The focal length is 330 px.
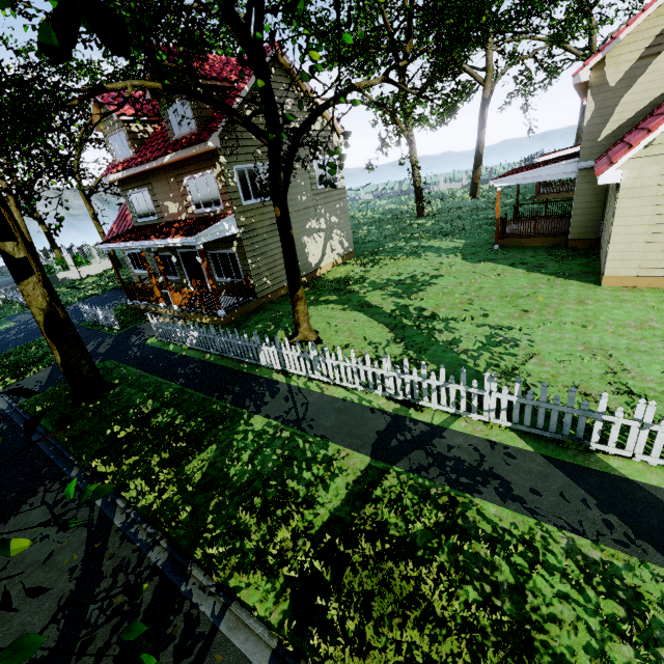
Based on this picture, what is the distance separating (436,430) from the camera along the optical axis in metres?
6.28

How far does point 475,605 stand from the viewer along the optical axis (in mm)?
3803

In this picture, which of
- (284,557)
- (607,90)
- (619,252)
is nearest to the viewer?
(284,557)

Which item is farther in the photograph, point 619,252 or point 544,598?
point 619,252

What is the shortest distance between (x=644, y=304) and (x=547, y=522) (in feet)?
25.9

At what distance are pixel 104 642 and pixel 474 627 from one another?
14.7 ft

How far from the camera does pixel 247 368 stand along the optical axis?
9.71 meters

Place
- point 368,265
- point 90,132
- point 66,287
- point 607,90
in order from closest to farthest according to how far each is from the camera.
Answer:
point 90,132, point 607,90, point 368,265, point 66,287

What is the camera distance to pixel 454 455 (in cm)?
567

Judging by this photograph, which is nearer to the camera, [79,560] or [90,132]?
[79,560]

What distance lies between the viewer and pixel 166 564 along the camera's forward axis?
4.94 metres

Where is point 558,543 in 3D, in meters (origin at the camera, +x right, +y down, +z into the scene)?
(2.87, 2.67, 4.20)

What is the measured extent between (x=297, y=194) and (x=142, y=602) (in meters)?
14.9

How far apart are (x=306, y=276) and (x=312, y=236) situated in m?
2.06

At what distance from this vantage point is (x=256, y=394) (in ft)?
27.5

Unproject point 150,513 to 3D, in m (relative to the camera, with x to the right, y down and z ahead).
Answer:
(-3.15, 3.15, 5.79)

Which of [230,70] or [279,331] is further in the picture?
[230,70]

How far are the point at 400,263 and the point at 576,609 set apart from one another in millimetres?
14901

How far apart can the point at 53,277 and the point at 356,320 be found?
2981 cm

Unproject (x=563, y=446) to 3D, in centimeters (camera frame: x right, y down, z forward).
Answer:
(381, 188, 545)

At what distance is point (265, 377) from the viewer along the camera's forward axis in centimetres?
912

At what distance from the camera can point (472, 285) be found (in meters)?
12.4

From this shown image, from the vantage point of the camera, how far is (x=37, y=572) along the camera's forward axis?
5.16 m
